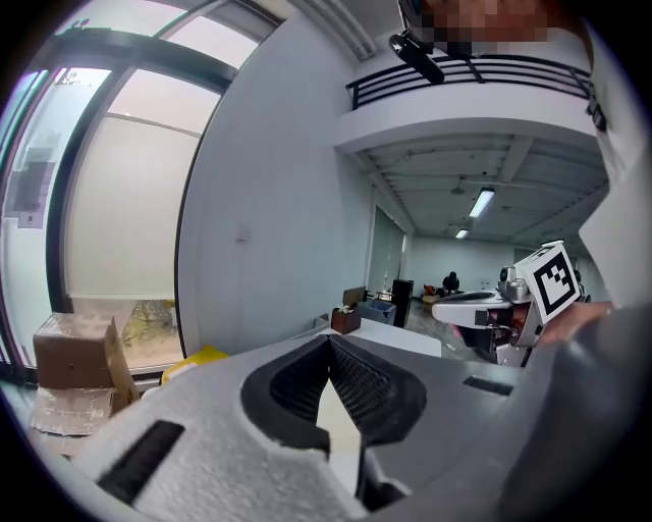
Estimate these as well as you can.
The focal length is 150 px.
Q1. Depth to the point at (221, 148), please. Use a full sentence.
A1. The range from the camera to the point at (221, 148) is 2.3 ft.

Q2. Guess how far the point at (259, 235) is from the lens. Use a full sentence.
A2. In this image, the depth of the point at (259, 235) is roughly 3.3 ft.

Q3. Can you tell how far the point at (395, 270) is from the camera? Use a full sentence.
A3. The depth of the point at (395, 270) is 15.2 ft.

